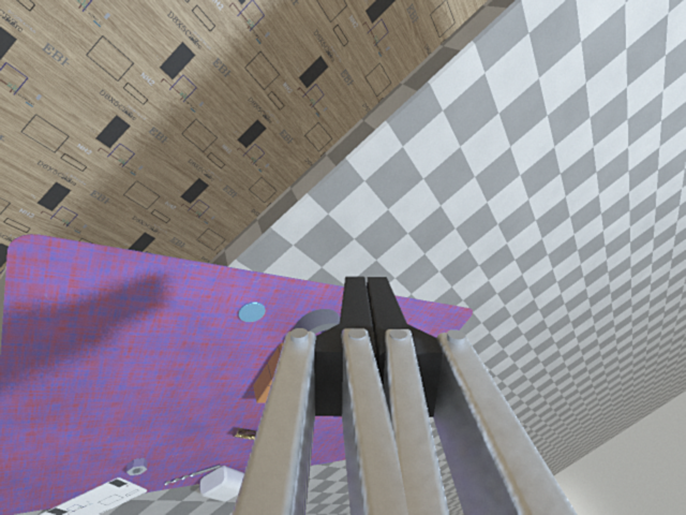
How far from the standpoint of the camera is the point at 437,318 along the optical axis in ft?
1.339

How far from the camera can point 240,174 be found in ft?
3.421

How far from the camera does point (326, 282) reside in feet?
1.013

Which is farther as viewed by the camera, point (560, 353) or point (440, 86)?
point (560, 353)

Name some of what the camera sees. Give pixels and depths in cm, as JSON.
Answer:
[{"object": "card", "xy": [99, 499], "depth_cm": 38.0}, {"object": "charger", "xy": [221, 484], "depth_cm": 41.6}, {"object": "bolt", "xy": [244, 433], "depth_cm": 38.8}, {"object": "coin", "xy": [251, 311], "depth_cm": 29.3}, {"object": "nut", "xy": [136, 466], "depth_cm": 35.6}]

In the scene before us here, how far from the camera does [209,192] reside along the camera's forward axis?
104.2 cm

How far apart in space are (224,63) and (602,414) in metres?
1.507

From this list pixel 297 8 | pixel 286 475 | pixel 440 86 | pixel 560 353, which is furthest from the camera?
pixel 297 8

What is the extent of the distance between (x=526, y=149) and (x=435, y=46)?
0.903 m

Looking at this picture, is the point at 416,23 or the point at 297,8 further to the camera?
the point at 416,23

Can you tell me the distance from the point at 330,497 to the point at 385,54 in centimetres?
108.7

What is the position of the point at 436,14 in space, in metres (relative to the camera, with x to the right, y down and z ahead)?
(0.262, -0.678, 0.971)

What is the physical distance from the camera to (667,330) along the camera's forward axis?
794 millimetres

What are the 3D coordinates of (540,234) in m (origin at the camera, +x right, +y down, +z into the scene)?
(0.218, -0.025, 0.383)

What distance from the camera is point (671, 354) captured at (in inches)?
37.37

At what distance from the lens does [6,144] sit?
804mm

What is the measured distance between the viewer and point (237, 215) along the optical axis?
111.8 cm

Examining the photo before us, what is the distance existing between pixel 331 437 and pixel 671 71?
0.553m
